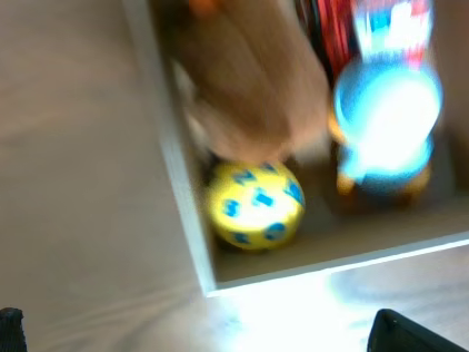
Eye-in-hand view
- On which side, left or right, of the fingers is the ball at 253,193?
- Easy: right.
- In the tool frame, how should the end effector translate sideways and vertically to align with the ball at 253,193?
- Go 4.0 centimetres to the right and 2.3 centimetres down.
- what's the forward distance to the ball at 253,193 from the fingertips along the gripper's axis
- The ball at 253,193 is 13.5 centimetres ahead.
